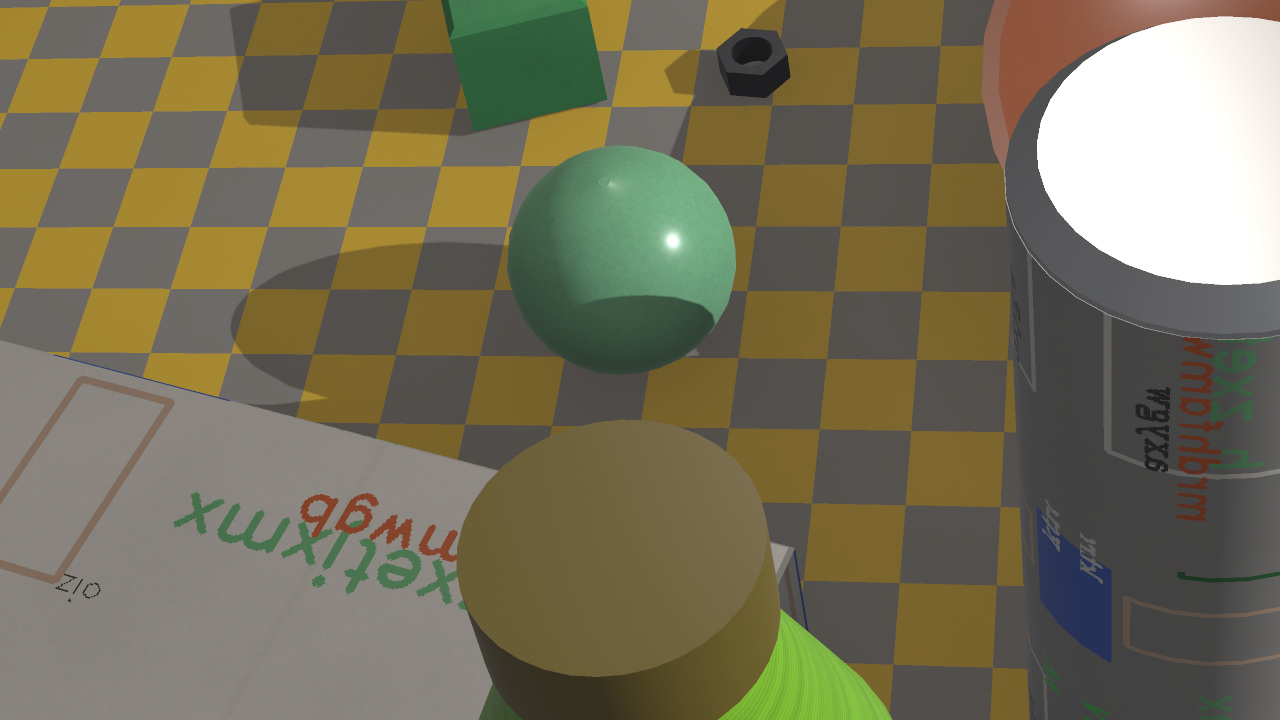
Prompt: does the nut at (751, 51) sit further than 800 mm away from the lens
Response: no

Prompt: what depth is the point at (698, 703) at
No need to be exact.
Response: 242 mm

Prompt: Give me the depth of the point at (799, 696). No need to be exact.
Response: 260 mm

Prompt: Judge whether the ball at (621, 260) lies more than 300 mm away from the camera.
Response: yes

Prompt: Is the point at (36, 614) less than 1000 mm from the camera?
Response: yes

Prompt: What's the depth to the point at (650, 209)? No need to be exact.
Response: 447 mm

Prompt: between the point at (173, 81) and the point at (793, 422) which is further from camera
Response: the point at (173, 81)

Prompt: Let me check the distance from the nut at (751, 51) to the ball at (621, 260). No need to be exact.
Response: 93 mm

